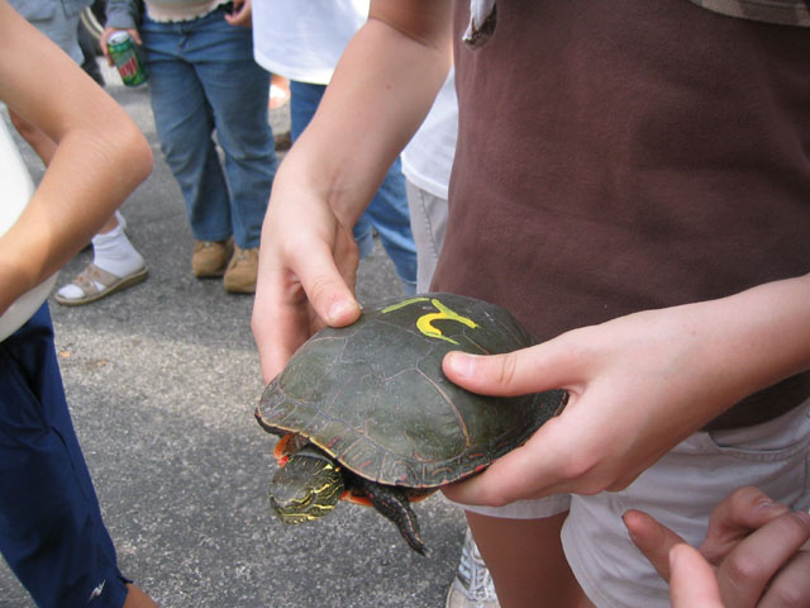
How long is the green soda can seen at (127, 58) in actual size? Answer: 0.12 m
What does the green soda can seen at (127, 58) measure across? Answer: 0.05 m
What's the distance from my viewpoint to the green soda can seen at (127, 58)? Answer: 2.06 m
